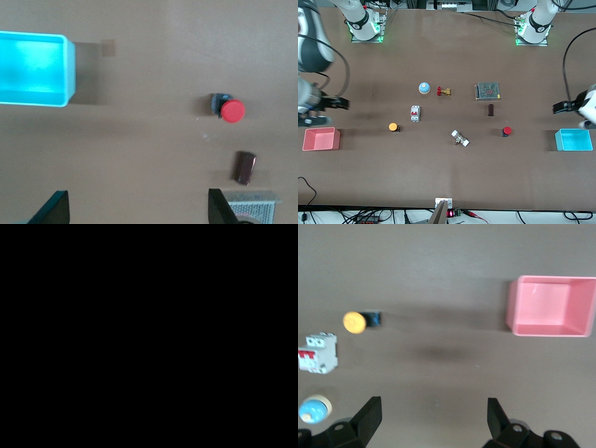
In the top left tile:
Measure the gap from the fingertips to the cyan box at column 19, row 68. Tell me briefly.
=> My estimate: 0.373 meters.
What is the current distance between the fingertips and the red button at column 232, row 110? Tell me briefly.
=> The gap is 0.274 meters.
